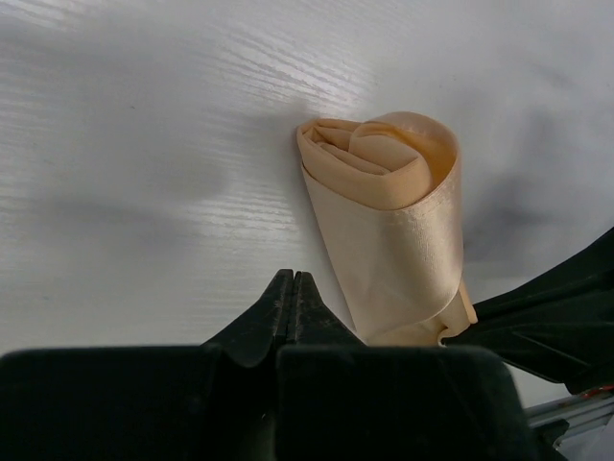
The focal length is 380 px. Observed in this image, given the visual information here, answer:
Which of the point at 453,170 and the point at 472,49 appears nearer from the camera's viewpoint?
the point at 453,170

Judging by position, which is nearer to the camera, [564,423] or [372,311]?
[372,311]

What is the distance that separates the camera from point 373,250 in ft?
0.54

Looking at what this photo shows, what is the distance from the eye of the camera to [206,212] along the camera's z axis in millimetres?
182

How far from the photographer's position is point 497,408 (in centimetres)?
3.0

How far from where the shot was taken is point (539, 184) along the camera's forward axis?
30.0cm

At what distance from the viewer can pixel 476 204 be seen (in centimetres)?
27.3

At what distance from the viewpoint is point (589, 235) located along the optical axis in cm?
37.6

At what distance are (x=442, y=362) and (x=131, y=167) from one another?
158 millimetres

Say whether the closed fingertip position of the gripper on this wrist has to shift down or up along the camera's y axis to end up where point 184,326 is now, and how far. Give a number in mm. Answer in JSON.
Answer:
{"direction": "down", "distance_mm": 32}

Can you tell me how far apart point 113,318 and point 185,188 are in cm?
7.3

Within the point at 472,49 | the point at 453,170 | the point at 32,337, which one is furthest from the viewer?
the point at 472,49

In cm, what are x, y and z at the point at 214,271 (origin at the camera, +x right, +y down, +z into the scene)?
(-5.0, 1.9, 19.7)

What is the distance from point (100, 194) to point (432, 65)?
18.1 cm

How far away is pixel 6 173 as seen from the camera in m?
0.14

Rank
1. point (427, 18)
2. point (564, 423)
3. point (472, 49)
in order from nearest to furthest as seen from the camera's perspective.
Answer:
1. point (427, 18)
2. point (472, 49)
3. point (564, 423)

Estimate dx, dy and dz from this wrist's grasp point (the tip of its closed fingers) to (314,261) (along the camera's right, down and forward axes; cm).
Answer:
(0.9, -0.1, 7.5)

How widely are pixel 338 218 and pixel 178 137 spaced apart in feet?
0.26

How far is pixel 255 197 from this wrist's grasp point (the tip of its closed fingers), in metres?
0.06

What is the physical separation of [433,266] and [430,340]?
0.238 ft

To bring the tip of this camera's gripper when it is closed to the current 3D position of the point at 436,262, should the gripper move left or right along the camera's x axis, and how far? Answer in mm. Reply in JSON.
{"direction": "right", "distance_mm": 59}

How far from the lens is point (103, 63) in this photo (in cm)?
13.9

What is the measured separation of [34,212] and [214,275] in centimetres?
8.3

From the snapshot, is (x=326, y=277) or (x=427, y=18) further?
(x=326, y=277)

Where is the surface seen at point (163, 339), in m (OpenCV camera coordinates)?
(-0.078, 0.055, 0.199)

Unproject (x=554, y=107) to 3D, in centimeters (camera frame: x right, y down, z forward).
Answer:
(17.9, -9.4, 27.0)

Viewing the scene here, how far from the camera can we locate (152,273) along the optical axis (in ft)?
0.59
